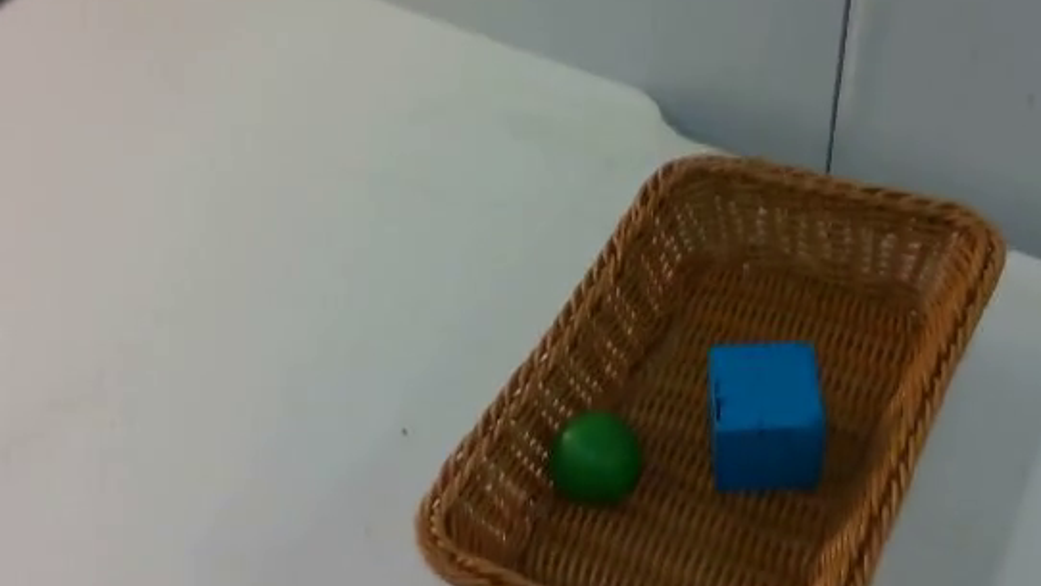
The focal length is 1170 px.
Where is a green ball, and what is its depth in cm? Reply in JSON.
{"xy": [596, 450], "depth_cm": 54.0}
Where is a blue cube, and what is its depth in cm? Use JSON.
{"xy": [765, 398], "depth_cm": 53.1}
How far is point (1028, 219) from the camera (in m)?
0.691
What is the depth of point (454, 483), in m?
0.521
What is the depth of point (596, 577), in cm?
54.2
